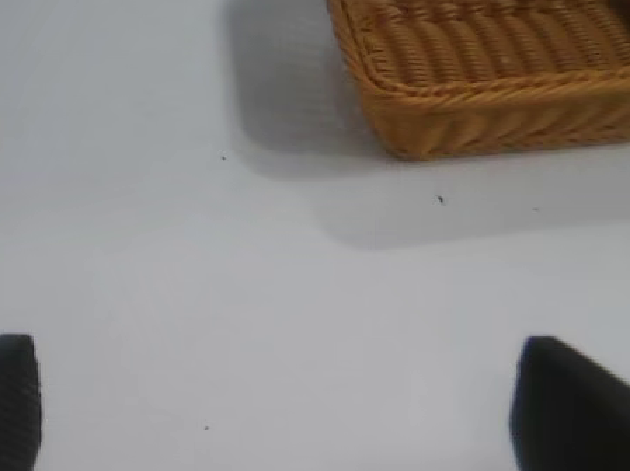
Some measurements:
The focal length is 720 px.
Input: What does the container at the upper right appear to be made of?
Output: Woven wicker or rattan
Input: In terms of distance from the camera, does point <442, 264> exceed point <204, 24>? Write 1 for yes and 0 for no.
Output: 0
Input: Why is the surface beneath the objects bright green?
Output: The surface is not bright green; it is a pale white or light grey.
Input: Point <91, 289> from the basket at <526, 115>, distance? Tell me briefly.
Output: Looks like 248 mm.
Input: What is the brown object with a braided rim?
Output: A basket
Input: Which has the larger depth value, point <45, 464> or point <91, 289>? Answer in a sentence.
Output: Point <91, 289>, it's more distant.
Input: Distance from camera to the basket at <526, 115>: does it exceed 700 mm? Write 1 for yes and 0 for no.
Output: 0
